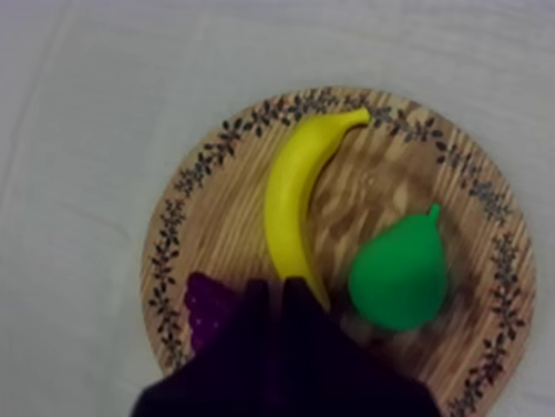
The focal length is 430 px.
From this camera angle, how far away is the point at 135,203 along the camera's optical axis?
386 millimetres

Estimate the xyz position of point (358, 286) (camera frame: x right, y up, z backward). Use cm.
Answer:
(5.5, -5.3, -28.5)

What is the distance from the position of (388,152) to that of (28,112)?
1.308ft

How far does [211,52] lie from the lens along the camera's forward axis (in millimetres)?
386

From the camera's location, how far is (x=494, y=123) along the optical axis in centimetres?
31.5

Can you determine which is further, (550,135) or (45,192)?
(45,192)

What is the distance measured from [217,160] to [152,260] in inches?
4.11

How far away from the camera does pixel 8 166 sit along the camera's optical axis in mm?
432

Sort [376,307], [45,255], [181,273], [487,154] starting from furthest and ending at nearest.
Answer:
[45,255] → [181,273] → [487,154] → [376,307]

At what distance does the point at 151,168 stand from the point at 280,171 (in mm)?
138

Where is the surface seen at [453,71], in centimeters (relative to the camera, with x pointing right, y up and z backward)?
(14.9, 11.5, -32.7)

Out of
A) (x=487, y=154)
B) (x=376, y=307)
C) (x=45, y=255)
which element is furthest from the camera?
(x=45, y=255)

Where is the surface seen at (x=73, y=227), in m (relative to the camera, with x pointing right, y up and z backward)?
(-0.207, -0.019, -0.400)

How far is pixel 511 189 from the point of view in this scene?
30.6cm

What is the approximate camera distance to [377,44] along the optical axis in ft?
1.14

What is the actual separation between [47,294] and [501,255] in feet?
1.42

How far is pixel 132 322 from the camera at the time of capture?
374 millimetres

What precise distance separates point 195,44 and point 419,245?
0.28m

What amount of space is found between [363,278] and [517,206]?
0.14 metres

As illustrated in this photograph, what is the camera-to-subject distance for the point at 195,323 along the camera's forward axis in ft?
1.05

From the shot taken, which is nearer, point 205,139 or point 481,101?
point 481,101

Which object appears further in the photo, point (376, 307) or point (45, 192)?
point (45, 192)

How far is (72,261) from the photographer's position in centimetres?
39.7
